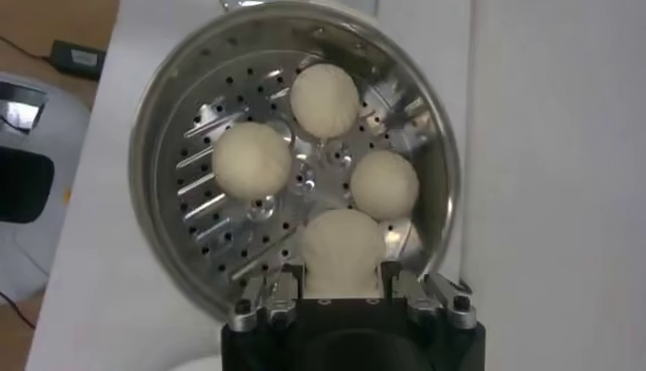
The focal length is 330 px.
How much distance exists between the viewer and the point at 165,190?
0.31 metres

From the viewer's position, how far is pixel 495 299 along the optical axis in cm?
54.0

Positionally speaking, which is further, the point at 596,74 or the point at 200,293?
the point at 596,74

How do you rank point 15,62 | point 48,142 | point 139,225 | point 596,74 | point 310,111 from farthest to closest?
point 15,62
point 48,142
point 596,74
point 310,111
point 139,225

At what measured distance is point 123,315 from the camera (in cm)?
41.4

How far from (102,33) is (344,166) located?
1185mm

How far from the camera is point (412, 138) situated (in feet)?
1.22

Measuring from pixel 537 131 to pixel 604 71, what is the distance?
118 mm

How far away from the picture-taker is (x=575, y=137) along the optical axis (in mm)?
494

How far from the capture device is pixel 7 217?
77.3 cm

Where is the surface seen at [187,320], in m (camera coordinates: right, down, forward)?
(-0.181, 0.168, 0.433)

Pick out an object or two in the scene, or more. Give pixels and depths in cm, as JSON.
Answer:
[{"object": "perforated tray", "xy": [217, 218], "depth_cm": 32.4}]

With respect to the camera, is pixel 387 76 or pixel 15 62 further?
pixel 15 62

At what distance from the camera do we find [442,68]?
615mm

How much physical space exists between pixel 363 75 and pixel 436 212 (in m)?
0.17

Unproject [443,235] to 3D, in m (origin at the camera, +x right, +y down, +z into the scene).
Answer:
(0.113, 0.042, 0.318)

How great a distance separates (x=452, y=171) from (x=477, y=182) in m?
0.30

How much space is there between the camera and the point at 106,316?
0.41m
